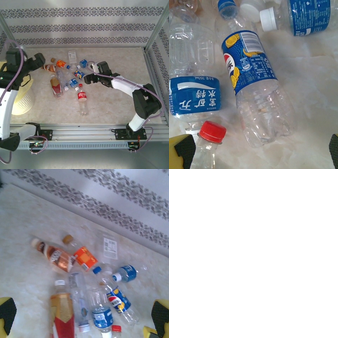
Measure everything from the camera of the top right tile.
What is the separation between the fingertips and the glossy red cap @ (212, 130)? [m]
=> Roughly 0.092 metres.
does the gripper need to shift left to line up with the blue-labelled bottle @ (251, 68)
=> Yes.
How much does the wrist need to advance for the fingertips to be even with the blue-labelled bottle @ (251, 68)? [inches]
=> Roughly 3.3 inches.
